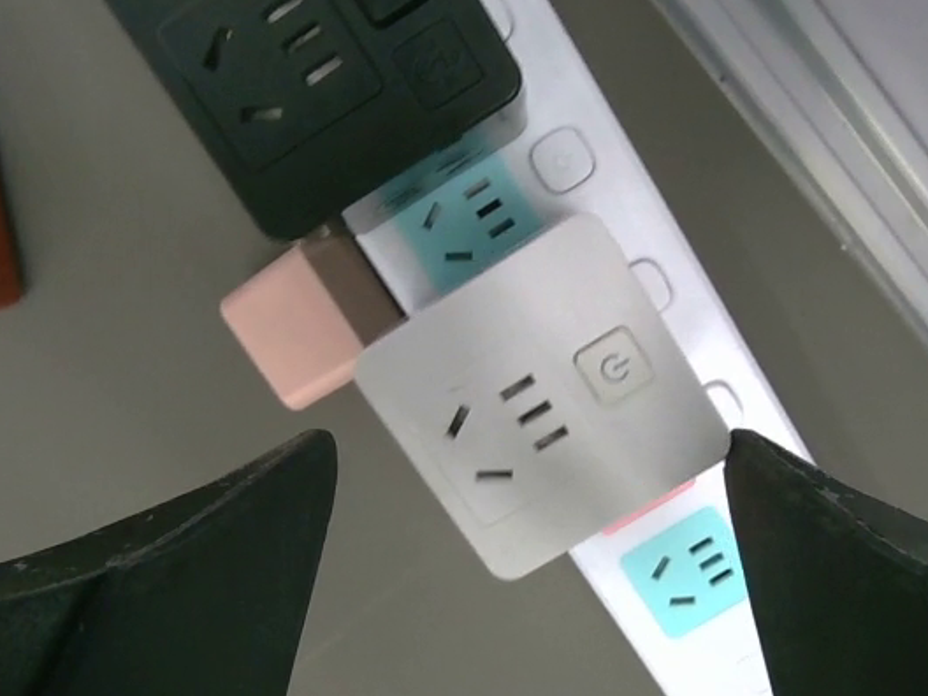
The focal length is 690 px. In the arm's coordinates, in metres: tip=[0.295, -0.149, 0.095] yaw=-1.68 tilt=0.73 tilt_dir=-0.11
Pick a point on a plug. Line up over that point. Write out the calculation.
Plug: pixel (540, 396)
Spot straight below the gripper: (529, 443)
Gap right in the picture ≈ 0.003 m
Gap up in the picture ≈ 0.012 m
Picture right, in the arm's axes = (cos(yaw), sin(yaw)) = (cos(-1.68), sin(-1.68)) = (-0.109, -0.994)
Picture up, in the arm's axes = (-sin(yaw), cos(yaw)) = (0.994, -0.109)
Move = gap right * picture right + gap up * picture up = 0.003 * (-0.109, -0.994) + 0.012 * (0.994, -0.109) = (0.012, -0.004) m
New position = tip + move = (0.295, -0.149) + (0.012, -0.004) = (0.307, -0.153) m
Distance to move = sqrt(0.012^2 + (-0.004)^2) = 0.013 m
Lined up before moving (within 0.02 m)? 0.013 < 0.02, so yes
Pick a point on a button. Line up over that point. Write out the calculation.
Button: pixel (559, 155)
Spot straight below the gripper: (529, 443)
Gap right in the picture ≈ 0.008 m
Gap up in the picture ≈ 0.067 m
Picture right, in the arm's axes = (cos(yaw), sin(yaw)) = (cos(-1.68), sin(-1.68)) = (-0.109, -0.994)
Picture up, in the arm's axes = (-sin(yaw), cos(yaw)) = (0.994, -0.109)
Move = gap right * picture right + gap up * picture up = 0.008 * (-0.109, -0.994) + 0.067 * (0.994, -0.109) = (0.066, -0.015) m
New position = tip + move = (0.295, -0.149) + (0.066, -0.015) = (0.361, -0.164) m
Distance to move = sqrt(0.066^2 + (-0.015)^2) = 0.068 m
Lined up before moving (within 0.02 m)? 0.068 >= 0.02, so no
